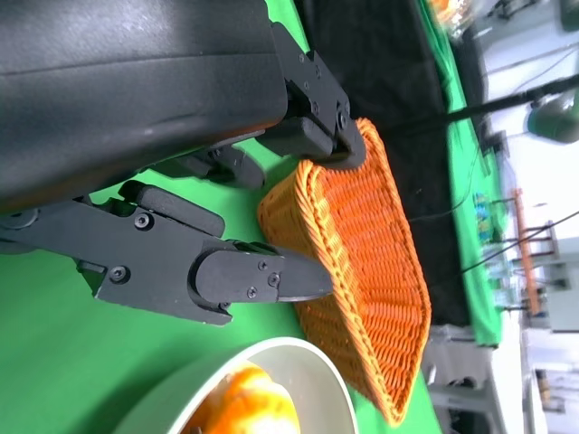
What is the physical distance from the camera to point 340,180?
442 mm

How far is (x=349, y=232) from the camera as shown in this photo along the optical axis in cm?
47.0

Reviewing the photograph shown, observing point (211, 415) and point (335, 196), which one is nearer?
point (211, 415)

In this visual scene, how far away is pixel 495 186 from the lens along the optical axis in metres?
1.335

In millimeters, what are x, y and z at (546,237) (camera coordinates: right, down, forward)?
(880, 67, 1232)

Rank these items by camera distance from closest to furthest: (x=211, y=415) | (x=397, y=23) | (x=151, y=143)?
1. (x=151, y=143)
2. (x=211, y=415)
3. (x=397, y=23)

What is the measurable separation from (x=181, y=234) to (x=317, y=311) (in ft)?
0.898

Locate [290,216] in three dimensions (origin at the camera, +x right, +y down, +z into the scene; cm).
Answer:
(-0.4, -0.1, 30.8)

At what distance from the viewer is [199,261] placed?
0.344ft

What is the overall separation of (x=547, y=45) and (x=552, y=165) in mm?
606

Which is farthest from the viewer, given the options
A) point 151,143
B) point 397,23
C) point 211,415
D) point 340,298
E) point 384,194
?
point 397,23

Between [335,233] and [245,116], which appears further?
[335,233]

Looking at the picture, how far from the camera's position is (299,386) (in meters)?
0.275

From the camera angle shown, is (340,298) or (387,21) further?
(387,21)

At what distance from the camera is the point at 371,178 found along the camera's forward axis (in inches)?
17.21

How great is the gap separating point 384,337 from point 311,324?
139 millimetres

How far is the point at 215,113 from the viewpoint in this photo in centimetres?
7.9

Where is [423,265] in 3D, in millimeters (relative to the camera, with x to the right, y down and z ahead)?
(358, 132, 995)

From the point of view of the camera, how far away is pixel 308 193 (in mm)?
289

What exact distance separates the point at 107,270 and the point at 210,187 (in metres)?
0.229

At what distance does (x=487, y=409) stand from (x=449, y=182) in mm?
844

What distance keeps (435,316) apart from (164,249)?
1083 millimetres

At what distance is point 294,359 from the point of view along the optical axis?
258mm
